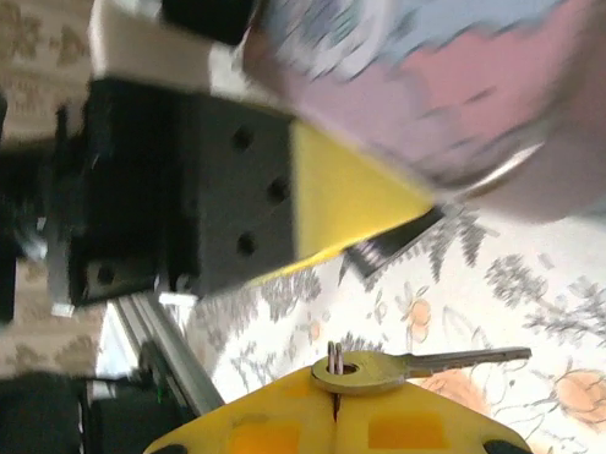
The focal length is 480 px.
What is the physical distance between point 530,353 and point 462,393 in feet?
0.117

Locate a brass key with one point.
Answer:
(422, 365)

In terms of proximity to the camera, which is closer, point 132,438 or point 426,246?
point 426,246

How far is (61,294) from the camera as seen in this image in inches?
5.38

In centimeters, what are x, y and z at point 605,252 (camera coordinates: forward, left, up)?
(14.5, -9.5, -0.8)

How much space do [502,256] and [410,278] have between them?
4.8 centimetres

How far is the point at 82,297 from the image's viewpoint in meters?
0.138

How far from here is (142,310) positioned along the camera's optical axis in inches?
21.95

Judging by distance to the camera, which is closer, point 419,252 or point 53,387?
point 419,252

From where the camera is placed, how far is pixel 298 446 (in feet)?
0.224

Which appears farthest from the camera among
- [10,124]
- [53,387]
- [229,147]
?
[10,124]

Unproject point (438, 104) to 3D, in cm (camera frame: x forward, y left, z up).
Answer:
(7.3, -2.1, 1.9)

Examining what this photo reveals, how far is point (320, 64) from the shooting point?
115mm

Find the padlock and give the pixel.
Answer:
[387, 249]

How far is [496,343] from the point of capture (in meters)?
0.176

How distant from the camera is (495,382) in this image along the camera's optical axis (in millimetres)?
175

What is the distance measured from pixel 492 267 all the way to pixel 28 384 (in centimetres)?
36.7

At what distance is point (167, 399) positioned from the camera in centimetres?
42.8

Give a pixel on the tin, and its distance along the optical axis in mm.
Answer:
(484, 26), 66 mm

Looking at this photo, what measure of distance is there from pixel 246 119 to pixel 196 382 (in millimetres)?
338
